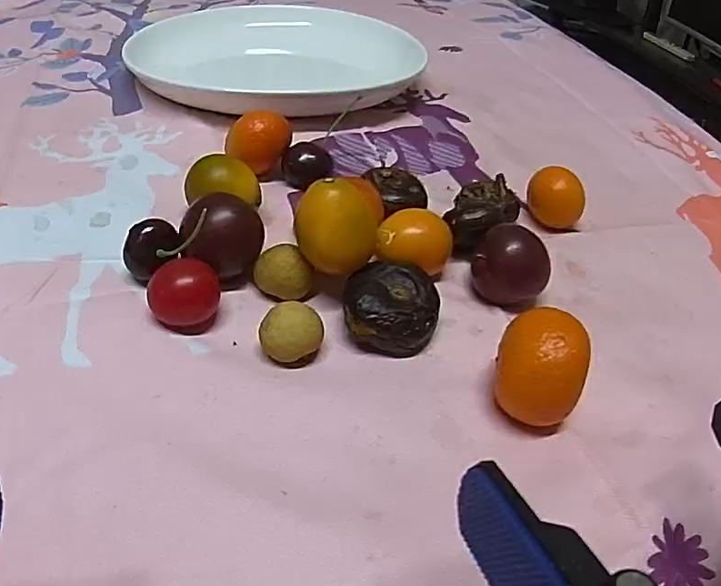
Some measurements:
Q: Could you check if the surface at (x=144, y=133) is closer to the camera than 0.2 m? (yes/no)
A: No.
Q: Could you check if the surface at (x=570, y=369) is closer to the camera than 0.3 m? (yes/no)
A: Yes.
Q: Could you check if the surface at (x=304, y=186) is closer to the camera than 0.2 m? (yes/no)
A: No.
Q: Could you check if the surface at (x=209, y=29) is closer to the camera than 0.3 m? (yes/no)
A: No.
